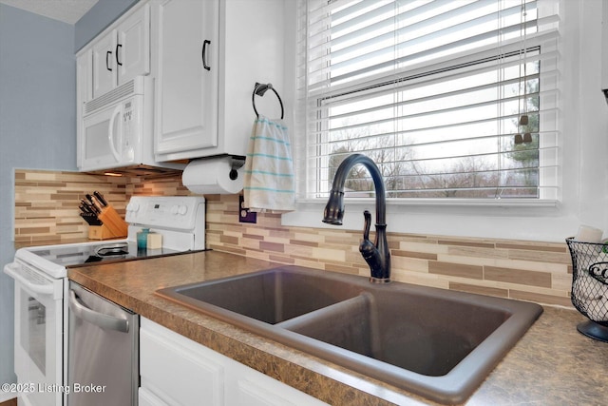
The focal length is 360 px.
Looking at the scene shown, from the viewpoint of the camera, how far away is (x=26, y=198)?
238cm

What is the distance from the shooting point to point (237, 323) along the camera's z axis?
802 mm

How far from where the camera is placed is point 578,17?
905mm

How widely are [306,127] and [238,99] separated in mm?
307

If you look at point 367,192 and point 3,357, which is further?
point 3,357

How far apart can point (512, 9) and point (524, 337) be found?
89cm

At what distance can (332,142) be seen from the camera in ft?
4.72

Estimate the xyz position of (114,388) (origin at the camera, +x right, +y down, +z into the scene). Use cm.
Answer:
(-60, 58, 113)

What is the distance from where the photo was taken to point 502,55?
1045 millimetres

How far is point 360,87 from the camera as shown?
1376mm

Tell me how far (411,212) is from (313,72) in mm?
728

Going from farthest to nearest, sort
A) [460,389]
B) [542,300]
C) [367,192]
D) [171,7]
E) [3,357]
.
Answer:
[3,357]
[171,7]
[367,192]
[542,300]
[460,389]

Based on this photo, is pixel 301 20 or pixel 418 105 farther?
pixel 301 20

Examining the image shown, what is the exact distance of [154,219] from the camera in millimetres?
2111

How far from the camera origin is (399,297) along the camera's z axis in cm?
106

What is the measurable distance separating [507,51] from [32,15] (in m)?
2.92

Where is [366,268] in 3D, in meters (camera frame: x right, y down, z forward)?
(0.22, 0.24, 1.29)

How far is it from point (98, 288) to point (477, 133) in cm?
135

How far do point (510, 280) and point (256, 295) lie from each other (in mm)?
830

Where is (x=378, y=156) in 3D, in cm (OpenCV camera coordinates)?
(28, -17, 133)

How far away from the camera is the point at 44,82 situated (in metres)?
2.45

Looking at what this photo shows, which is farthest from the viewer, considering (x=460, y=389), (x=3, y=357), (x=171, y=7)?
(x=3, y=357)
